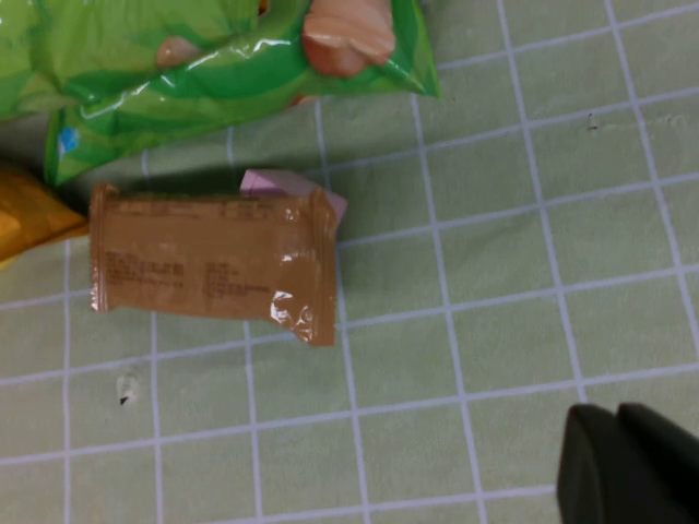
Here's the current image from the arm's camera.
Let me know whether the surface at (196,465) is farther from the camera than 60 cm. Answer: nope
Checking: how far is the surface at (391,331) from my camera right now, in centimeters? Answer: approx. 29.9 cm
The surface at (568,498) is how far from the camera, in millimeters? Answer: approx. 112 mm
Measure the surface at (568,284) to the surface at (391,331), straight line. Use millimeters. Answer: approx. 79 mm
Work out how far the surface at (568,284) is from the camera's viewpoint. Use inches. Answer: approx. 11.3 in
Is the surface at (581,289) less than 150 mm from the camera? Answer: nope
